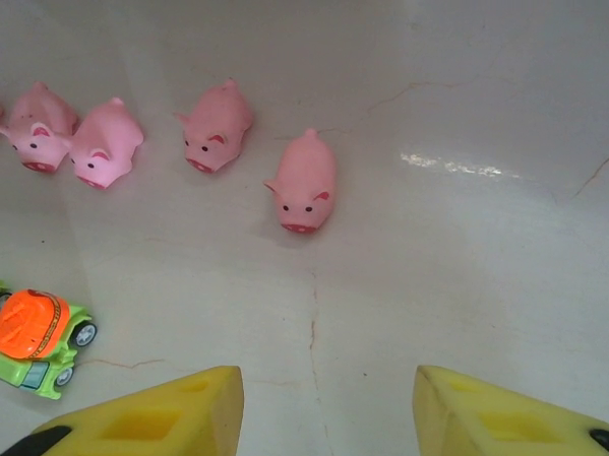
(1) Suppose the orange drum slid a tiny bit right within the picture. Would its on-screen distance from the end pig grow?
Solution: No.
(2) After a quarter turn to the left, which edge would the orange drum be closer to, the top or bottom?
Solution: Bottom.
